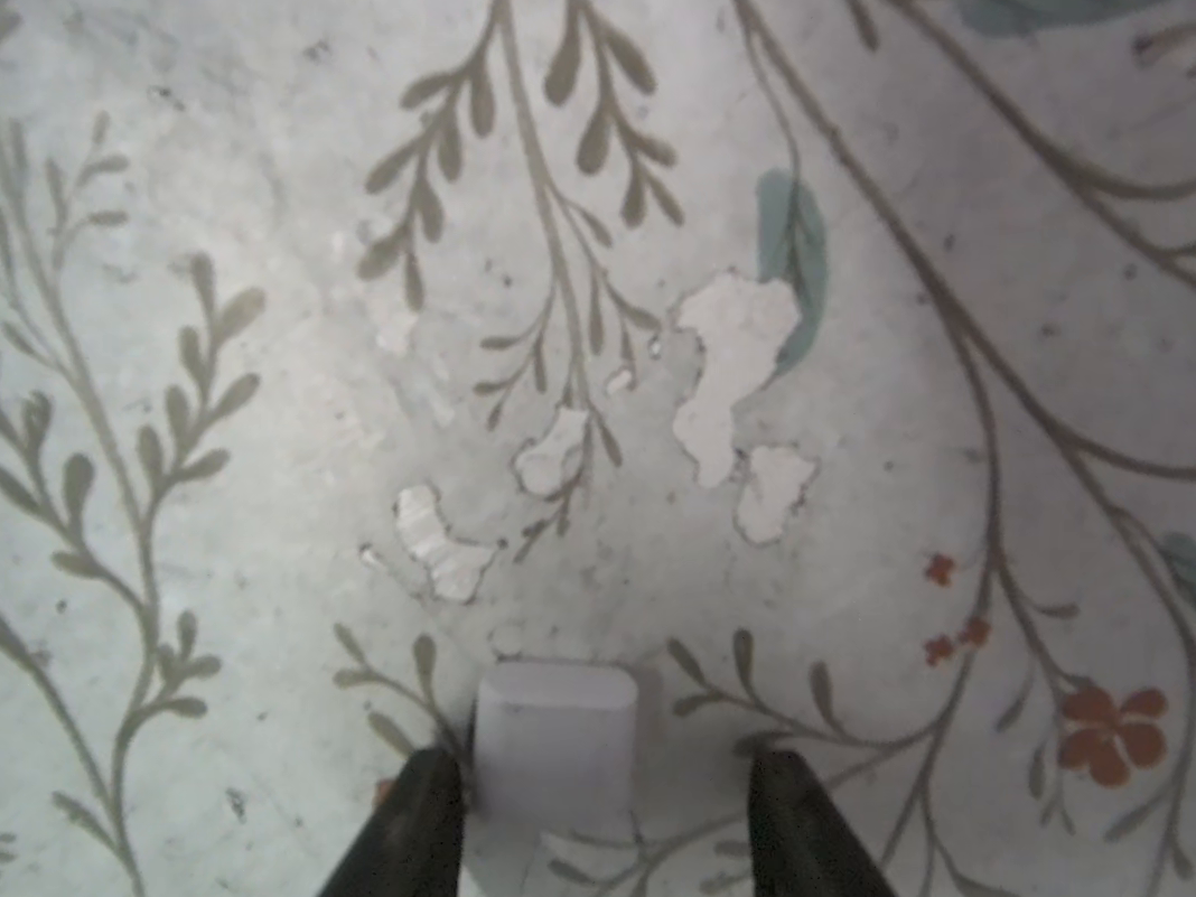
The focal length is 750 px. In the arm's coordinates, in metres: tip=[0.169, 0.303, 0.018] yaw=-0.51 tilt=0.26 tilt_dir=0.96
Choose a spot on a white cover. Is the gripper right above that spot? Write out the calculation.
White cover: pixel (558, 740)
Going straight down, the gripper lands at: (609, 799)
Gap right in the picture ≈ -0.007 m
Gap up in the picture ≈ 0.008 m
Picture right, in the arm's axes = (cos(yaw), sin(yaw)) = (cos(-0.51), sin(-0.51)) = (0.873, -0.488)
Picture up, in the arm's axes = (-sin(yaw), cos(yaw)) = (0.488, 0.873)
Move = gap right × picture right + gap up × picture up = -0.007 × (0.873, -0.488) + 0.008 × (0.488, 0.873) = (-0.002, 0.010) m
Target = tip + move = (0.169, 0.303) + (-0.002, 0.010) = (0.167, 0.313) m
Distance to move = √((-0.002)² + 0.010²) = 0.010 m
Lined up (within 0.02 m)? 0.010 < 0.02, so yes
